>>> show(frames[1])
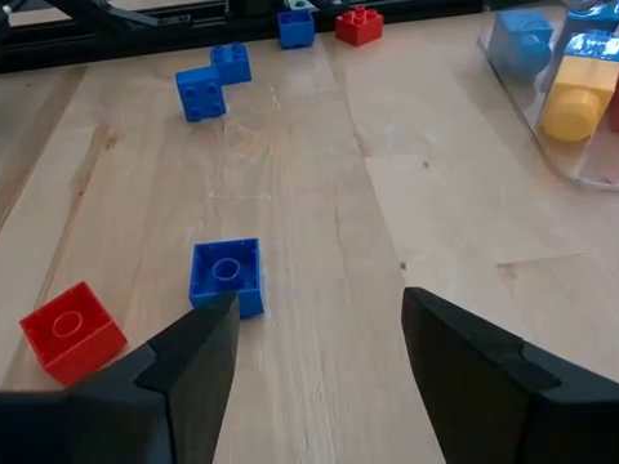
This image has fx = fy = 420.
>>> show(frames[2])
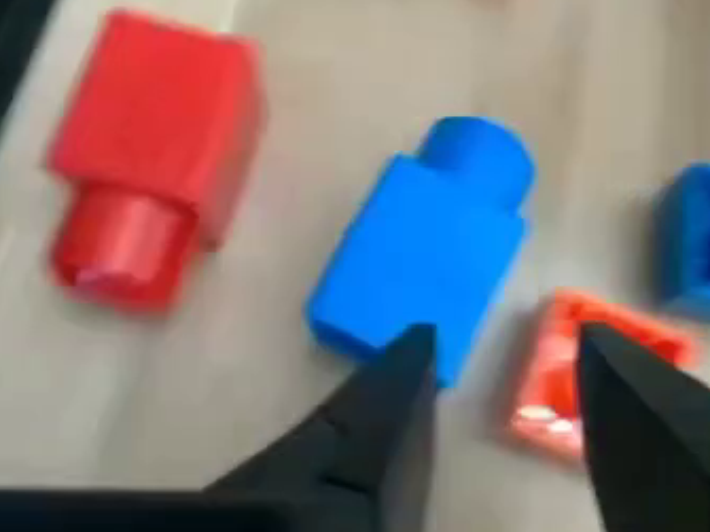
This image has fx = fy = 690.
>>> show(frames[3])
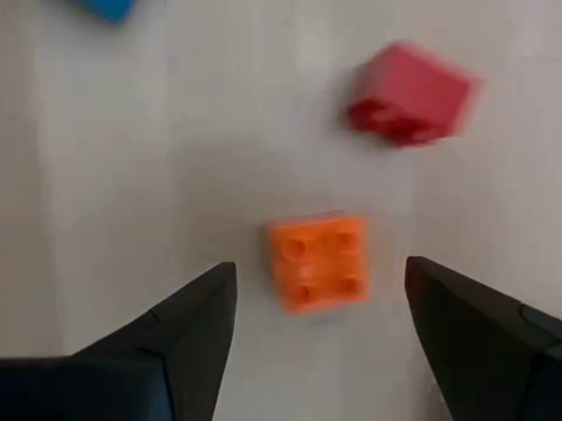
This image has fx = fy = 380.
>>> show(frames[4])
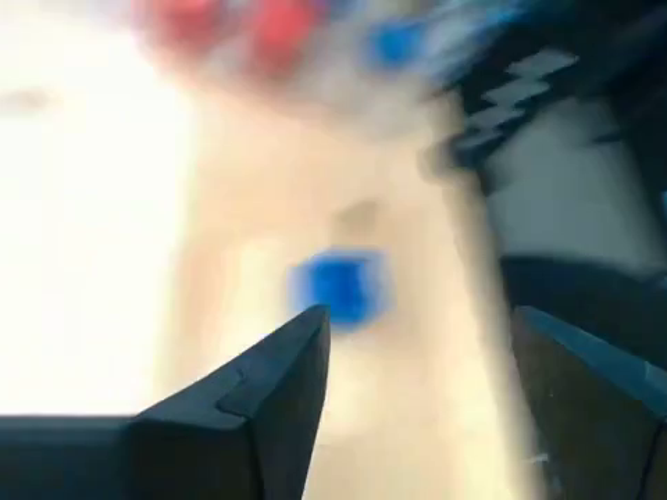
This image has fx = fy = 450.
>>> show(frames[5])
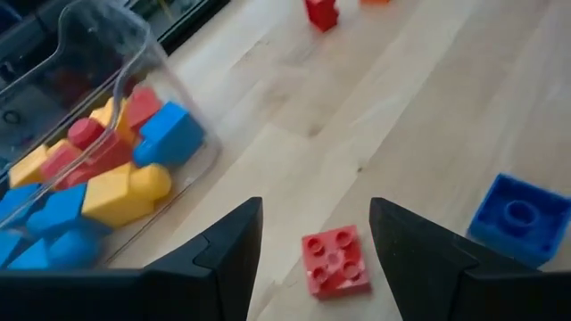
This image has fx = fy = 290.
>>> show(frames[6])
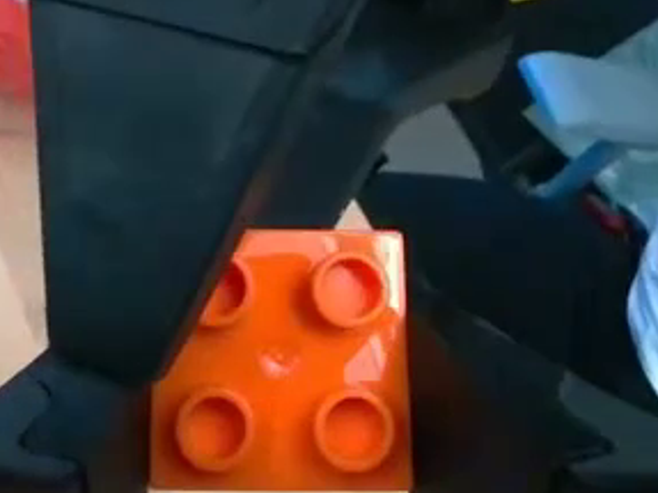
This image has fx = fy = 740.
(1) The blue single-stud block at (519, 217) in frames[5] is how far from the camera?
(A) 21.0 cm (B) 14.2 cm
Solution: B
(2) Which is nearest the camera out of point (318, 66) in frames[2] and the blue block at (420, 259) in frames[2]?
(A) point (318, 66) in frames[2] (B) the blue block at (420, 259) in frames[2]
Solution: B
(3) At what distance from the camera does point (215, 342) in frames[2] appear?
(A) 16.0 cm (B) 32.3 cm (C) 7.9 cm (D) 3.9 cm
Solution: A
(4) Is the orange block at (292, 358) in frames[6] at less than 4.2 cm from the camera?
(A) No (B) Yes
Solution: A
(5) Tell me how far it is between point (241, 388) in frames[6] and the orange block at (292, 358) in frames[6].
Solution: 0.7 cm
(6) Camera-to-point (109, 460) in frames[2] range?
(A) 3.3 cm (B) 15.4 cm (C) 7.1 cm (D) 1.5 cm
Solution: B
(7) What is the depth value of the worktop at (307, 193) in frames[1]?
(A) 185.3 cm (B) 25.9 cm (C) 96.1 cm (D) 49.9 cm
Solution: B
